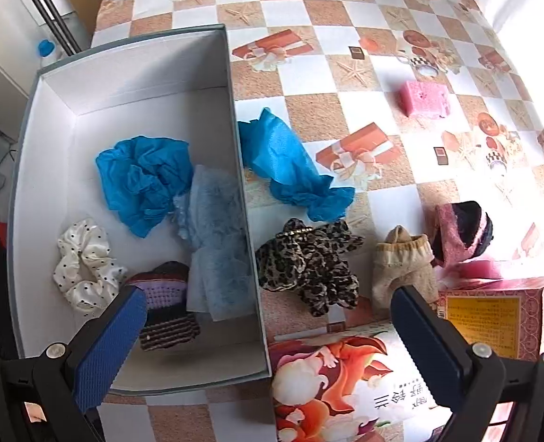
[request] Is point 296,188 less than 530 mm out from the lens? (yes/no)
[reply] Yes.
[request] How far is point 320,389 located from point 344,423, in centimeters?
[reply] Approx. 4 cm.
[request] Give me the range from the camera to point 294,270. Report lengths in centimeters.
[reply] Approx. 23 cm.
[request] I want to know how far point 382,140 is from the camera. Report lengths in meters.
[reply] Approx. 0.31 m.
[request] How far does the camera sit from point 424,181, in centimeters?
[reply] Approx. 31 cm.
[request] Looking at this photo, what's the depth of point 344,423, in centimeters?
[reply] Approx. 19 cm.
